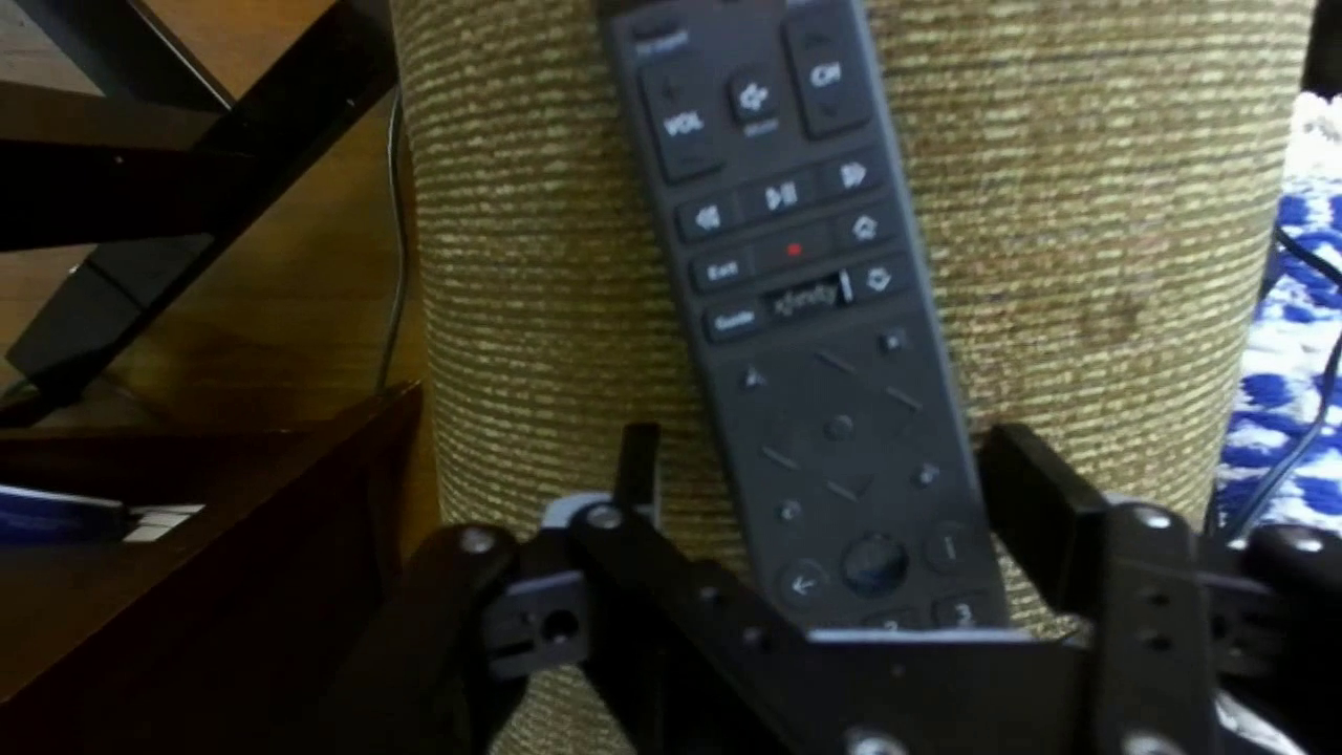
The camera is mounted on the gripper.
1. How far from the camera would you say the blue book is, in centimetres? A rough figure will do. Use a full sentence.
The blue book sits 67 cm from the camera.
